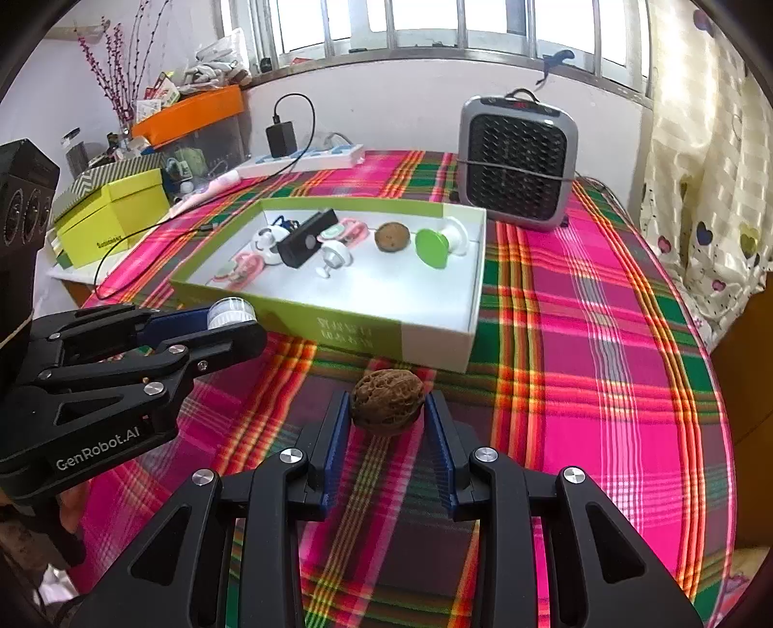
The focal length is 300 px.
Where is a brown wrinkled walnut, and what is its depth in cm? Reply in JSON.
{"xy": [387, 397], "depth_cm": 10.7}
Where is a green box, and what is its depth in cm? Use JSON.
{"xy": [428, 345], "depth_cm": 15.6}
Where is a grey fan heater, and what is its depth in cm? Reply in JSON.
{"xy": [516, 145], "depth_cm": 21.3}
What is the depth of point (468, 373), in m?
0.17
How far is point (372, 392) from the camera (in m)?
0.11
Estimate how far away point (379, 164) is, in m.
0.44
